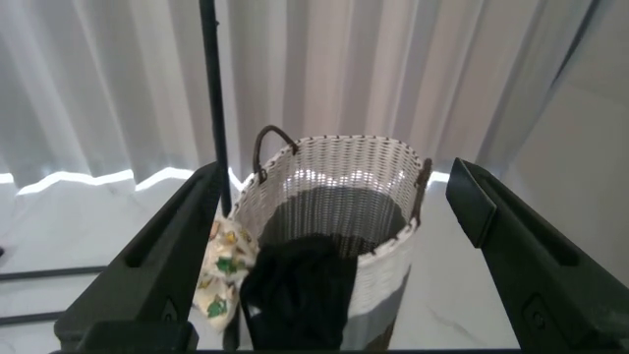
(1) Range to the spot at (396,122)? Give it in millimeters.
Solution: 1272 millimetres
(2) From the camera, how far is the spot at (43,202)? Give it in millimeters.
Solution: 1121 millimetres
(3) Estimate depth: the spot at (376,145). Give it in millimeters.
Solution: 806 millimetres
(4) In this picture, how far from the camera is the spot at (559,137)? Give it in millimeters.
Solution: 1058 millimetres
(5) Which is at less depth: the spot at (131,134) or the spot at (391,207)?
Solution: the spot at (391,207)
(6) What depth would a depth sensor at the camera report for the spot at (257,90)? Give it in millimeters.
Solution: 1136 millimetres
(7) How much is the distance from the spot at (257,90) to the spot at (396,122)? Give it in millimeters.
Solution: 555 millimetres
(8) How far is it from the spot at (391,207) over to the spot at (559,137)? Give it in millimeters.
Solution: 707 millimetres
